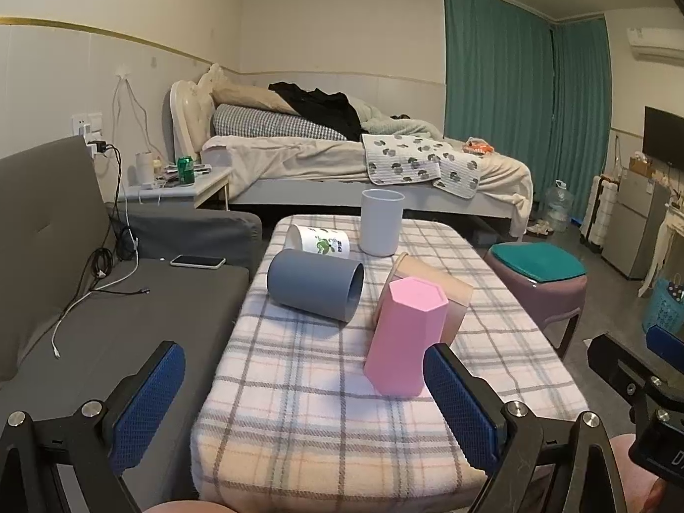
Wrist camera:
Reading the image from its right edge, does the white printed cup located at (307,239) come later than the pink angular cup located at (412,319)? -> yes
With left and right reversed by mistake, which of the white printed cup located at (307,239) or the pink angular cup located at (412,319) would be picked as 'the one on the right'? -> the white printed cup
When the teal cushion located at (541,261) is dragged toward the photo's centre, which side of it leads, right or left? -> left
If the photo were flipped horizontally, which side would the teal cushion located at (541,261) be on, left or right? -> left
